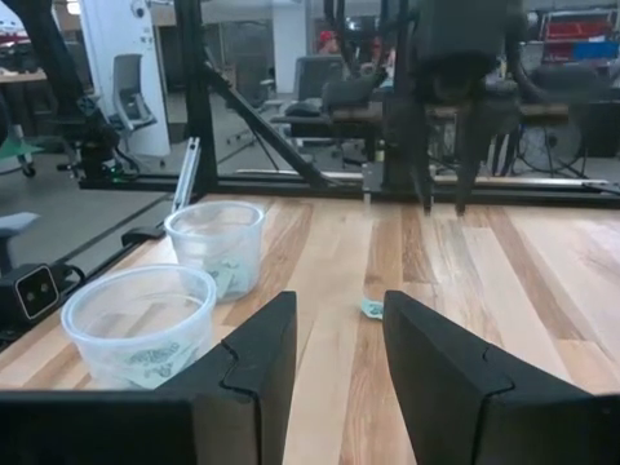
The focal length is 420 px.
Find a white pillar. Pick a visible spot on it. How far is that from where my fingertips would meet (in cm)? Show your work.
Where the fingertips would meet: pixel (341, 305), depth ≈ 10.9 cm
White pillar: pixel (289, 32), depth ≈ 379.1 cm
Ahead = object depth − fingertip depth = 379.1 − 10.9 = 368.2 cm
Right of the fingertips ≈ -10.5 cm
Down from the fingertips ≈ -184.7 cm
Total distance = √(ahead² + right² + down²) = √(368.2² + (-10.5)² + (-184.7)²) = 412.1 cm
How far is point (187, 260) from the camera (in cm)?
42.5
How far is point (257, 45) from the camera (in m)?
3.867
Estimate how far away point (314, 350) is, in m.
0.377
